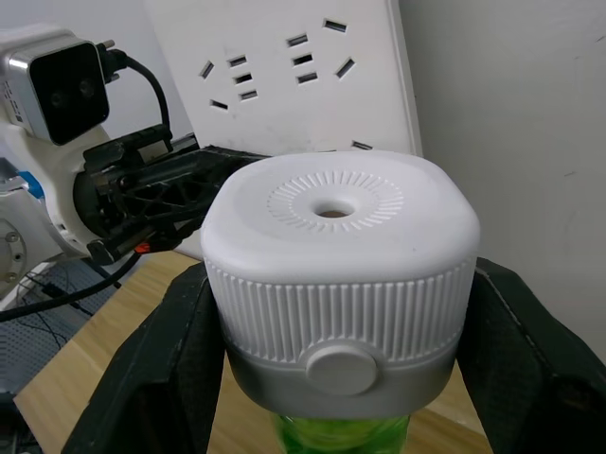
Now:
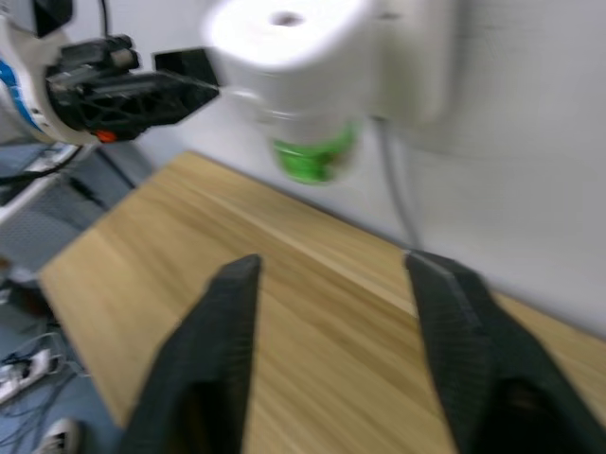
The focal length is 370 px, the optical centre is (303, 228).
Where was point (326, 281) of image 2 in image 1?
hidden
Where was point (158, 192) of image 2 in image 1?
[137, 293]
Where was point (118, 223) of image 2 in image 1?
[98, 331]
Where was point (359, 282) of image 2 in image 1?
hidden
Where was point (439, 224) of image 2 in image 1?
hidden
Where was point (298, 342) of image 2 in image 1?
hidden
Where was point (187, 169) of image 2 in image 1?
[165, 267]
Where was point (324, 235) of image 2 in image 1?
hidden
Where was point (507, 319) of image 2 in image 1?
on the gripper
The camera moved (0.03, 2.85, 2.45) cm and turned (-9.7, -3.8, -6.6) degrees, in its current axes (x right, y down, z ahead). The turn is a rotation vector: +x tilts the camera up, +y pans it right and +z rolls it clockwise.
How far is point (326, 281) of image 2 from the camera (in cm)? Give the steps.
Same point in image 1: hidden, so can't triangulate
Estimated depth ≈ 33.0 cm
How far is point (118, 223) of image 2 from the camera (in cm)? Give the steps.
Same point in image 1: (98, 331)
Lens distortion: small
With the camera's turn undone = (98, 331) rotated by (9.7, 3.8, 6.6) degrees = (128, 243)
Parallax in y = 243 - 223 = 20 px
Pixels from centre = 243 - 228 = 15 px
Depth = (focal length · move down - pixels from centre · move ahead) / parallax = (370 · 2.85 - 15 · 2.45) / 20 = (1054.5 - 36.75) / 20 = 1017.75 / 20 = 50.9 cm
